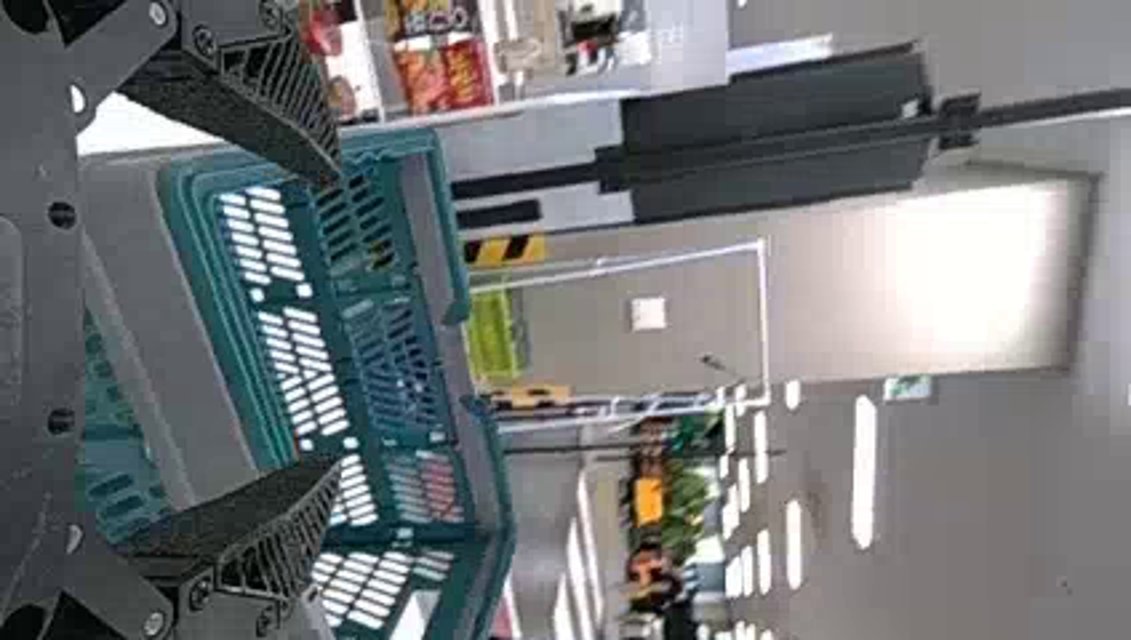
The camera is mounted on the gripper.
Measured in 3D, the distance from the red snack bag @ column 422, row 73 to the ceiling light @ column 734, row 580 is 727.5 cm.
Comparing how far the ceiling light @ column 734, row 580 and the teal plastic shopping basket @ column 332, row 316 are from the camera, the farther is the ceiling light.
